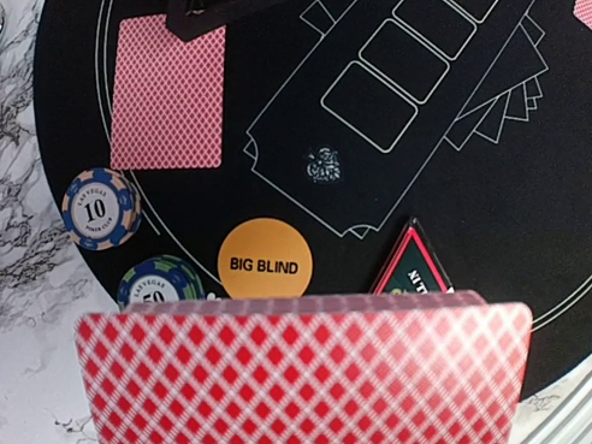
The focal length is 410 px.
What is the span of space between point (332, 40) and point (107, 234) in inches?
6.17

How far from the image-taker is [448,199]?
0.214m

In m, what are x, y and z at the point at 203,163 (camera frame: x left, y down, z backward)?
(0.048, -0.031, -0.209)

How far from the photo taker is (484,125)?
214mm

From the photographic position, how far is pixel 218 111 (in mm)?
208

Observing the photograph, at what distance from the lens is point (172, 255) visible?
0.687 feet

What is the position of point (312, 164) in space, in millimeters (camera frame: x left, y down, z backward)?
(-8, -30, -211)

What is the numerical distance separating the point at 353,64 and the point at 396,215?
0.283 feet

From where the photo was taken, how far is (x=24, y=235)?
208 millimetres

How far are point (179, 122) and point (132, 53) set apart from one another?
52 mm

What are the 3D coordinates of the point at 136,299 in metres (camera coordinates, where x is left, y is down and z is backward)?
(0.079, 0.038, -0.189)

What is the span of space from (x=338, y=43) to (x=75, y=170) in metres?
0.163

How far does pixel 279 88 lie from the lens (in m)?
0.209

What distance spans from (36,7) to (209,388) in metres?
0.274

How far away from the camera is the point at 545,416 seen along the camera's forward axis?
225 mm

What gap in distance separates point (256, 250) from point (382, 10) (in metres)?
0.154

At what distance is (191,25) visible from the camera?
165mm

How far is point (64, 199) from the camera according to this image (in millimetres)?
186
